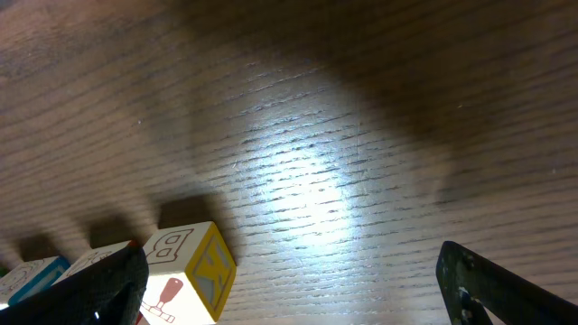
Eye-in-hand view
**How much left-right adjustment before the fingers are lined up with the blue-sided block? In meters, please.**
left by 0.126 meters

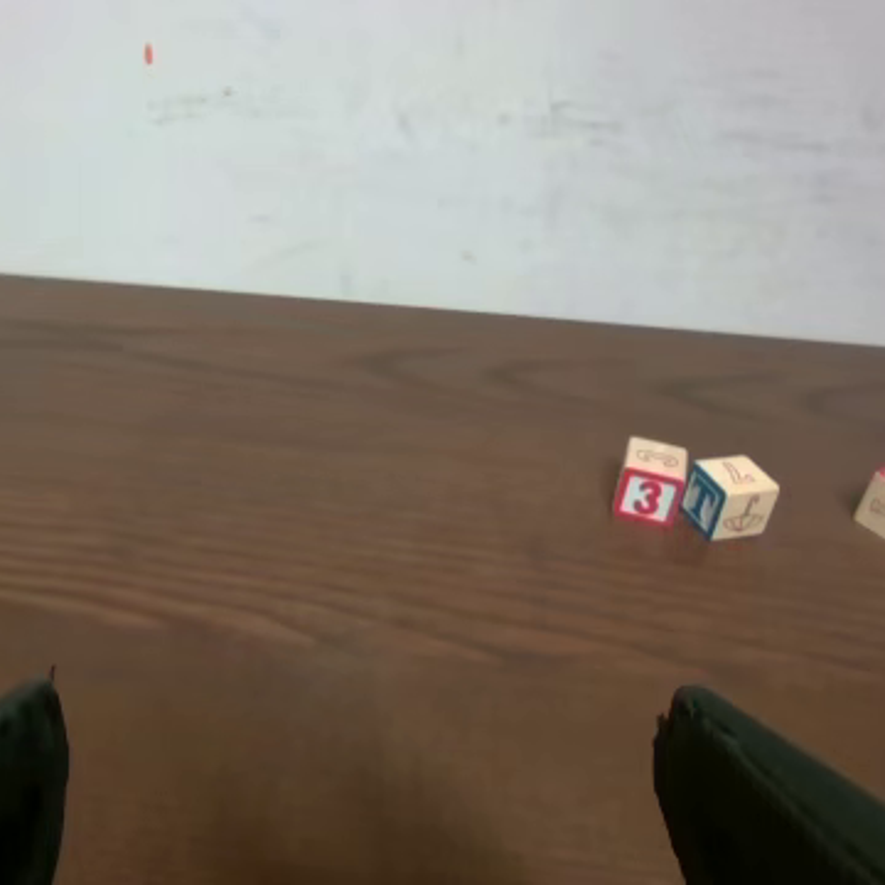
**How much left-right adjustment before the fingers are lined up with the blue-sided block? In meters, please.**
right by 0.164 meters

